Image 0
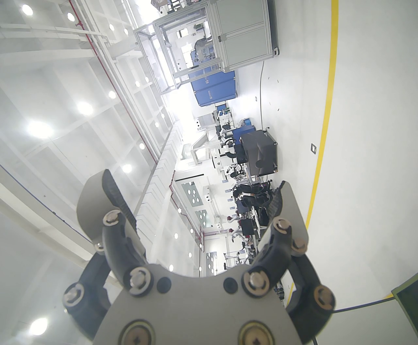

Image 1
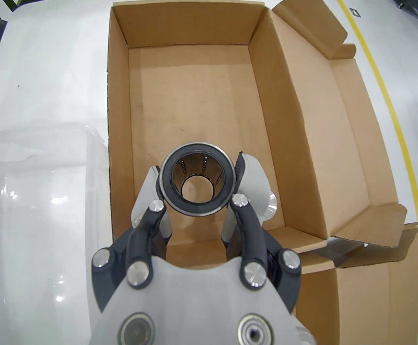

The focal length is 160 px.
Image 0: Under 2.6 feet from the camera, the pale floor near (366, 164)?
No.
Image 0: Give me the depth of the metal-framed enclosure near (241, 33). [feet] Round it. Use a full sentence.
The range from the camera to the metal-framed enclosure near (241, 33) is 6 feet.
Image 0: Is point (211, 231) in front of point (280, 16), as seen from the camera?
No.
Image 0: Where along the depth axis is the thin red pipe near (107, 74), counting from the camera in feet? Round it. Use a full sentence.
Measured from the camera, the thin red pipe near (107, 74) is 16 feet away.
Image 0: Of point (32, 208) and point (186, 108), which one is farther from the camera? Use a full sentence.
Between point (186, 108) and point (32, 208), the one lying at greater depth is point (186, 108).
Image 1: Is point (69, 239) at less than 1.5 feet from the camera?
Yes.
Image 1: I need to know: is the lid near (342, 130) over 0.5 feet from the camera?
Yes.
